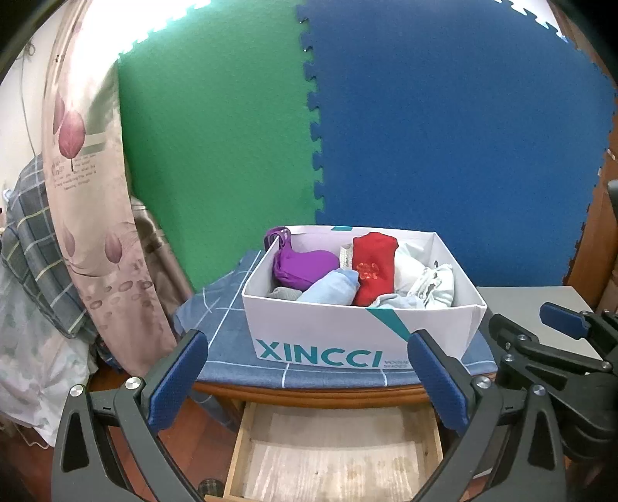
How far back from the lens is the spot at pixel x=107, y=304, in centimetres? Roughly is fine. Format: JSON
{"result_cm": 50}
what is distance of the spot at pixel x=436, y=284 to the camera
I need it in centimetres. Roughly is fine. Format: JSON
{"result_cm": 29}
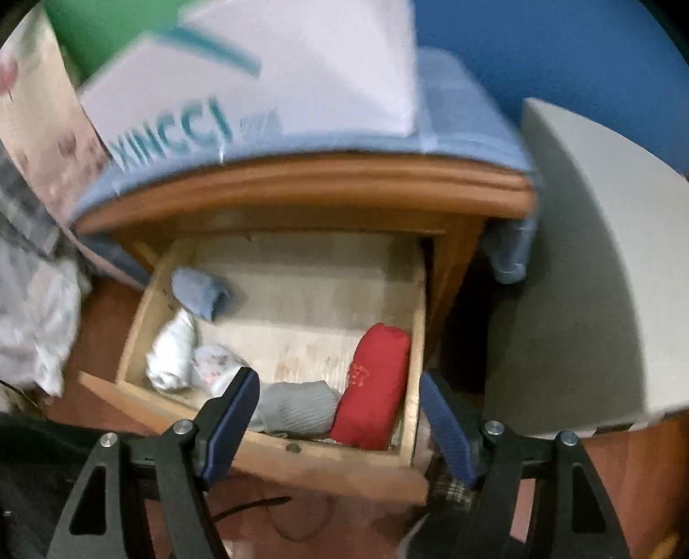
How far back from the lens is the spot at pixel x=218, y=122, in centimetres? Roughly is fine. Format: JSON
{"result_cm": 16}
what is distance of the spot at pixel x=307, y=95 to the camera
I need it in centimetres. Roughly is fine. Format: JSON
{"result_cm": 14}
